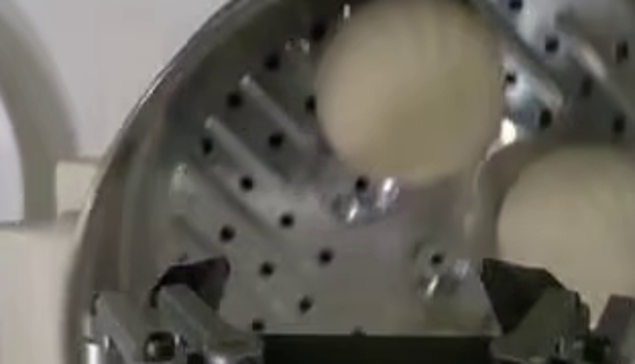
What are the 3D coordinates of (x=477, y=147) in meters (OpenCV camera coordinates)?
(0.061, -0.014, 0.255)

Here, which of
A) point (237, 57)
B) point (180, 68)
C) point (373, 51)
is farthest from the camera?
point (237, 57)

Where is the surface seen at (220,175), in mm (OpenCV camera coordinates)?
(-42, -3, 293)

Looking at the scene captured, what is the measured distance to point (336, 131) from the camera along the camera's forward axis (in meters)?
0.26

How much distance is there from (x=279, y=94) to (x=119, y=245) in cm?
9.0

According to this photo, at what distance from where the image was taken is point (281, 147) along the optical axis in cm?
29.1

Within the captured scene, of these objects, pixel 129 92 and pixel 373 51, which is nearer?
pixel 373 51

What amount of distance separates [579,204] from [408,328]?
100 mm

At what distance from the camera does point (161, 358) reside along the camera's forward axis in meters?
0.15

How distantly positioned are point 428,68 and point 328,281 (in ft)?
0.39

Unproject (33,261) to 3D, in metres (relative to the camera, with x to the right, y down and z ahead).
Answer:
(-0.100, 0.028, 0.240)

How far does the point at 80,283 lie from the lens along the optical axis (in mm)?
239

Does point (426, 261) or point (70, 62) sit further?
point (70, 62)

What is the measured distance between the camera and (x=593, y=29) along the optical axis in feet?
0.94

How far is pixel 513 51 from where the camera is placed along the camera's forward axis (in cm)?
28.6

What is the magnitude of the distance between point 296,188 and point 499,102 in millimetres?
96

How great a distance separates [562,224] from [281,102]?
127mm

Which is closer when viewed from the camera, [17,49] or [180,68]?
[180,68]

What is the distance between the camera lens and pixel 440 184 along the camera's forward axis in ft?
0.99

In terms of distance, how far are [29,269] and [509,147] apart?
202 millimetres

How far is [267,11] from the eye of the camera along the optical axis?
0.879ft

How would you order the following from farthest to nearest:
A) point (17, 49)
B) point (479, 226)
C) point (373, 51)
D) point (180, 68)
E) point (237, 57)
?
point (17, 49) > point (479, 226) > point (237, 57) > point (373, 51) > point (180, 68)

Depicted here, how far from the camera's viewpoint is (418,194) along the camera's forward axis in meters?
0.30
